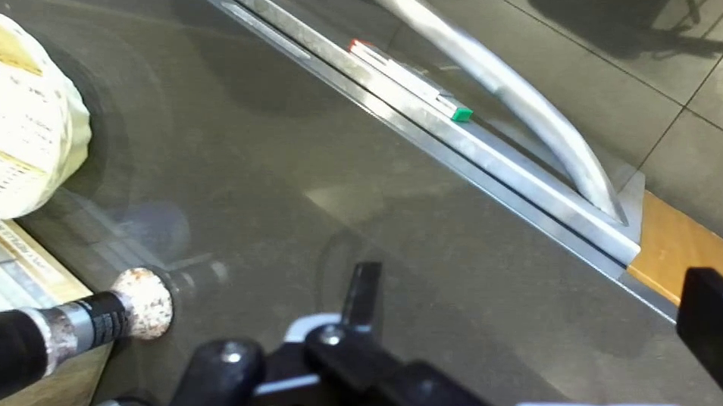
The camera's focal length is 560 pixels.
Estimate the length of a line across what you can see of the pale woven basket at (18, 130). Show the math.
Actual size ≈ 14.1 cm
Edge pixels: (18, 25), (18, 216)
Size in the image = 216 − 25 = 191 px
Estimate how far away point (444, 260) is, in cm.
35.6
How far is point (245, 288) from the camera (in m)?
0.423
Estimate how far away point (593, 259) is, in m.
0.334
